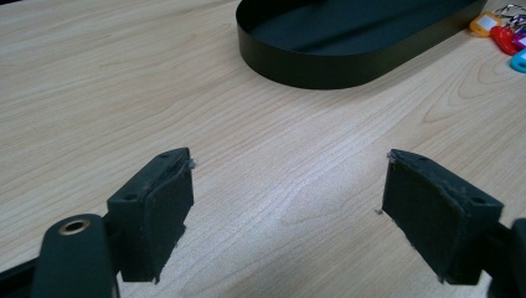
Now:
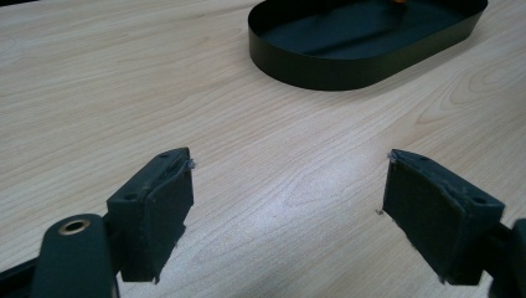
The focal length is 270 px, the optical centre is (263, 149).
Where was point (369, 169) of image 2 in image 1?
[372, 178]
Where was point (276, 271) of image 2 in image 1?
out of view
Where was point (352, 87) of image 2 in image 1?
[352, 84]
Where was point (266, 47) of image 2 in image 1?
[256, 45]
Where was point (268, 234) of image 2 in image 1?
[263, 258]
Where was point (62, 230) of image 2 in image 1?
on the gripper
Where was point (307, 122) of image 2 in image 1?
[303, 126]
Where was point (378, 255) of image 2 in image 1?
[385, 279]
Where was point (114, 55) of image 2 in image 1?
[96, 59]
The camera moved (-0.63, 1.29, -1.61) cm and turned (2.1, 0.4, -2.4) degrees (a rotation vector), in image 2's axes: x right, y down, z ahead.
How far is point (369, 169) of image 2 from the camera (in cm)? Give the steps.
Same point in image 1: (372, 178)
Lens distortion: small
Without the rotation = (372, 178) rotated by (-2.1, -0.4, 2.4) degrees = (369, 192)
Disparity in y = 192 − 169 = 23 px
Pixels from centre = 192 − 149 = 43 px
Depth = (focal length × move down − pixels from centre × move ahead) ÷ disparity = (270 × 1.29 − 43 × (-1.61)) ÷ 23 = (348.3 − (-69.23)) ÷ 23 = 417.53 ÷ 23 = 18.2 cm
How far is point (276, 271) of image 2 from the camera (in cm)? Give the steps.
Same point in image 1: out of view, so can't triangulate
Depth ≈ 13.5 cm
